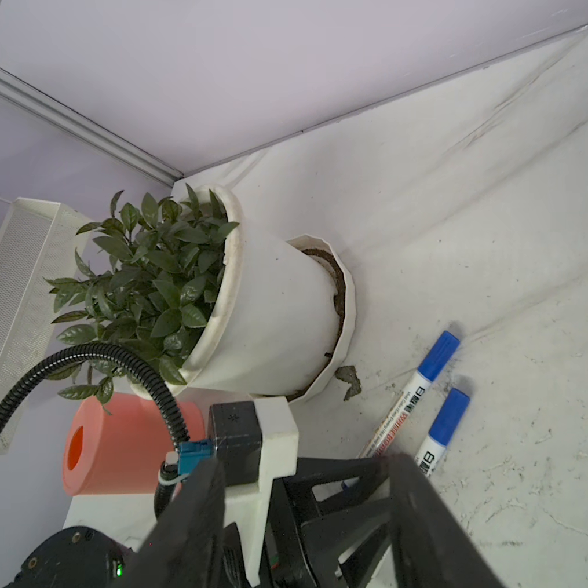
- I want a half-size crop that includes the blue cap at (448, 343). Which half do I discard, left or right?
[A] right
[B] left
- B
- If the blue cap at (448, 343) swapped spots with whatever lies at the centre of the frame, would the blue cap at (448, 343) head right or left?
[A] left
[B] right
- A
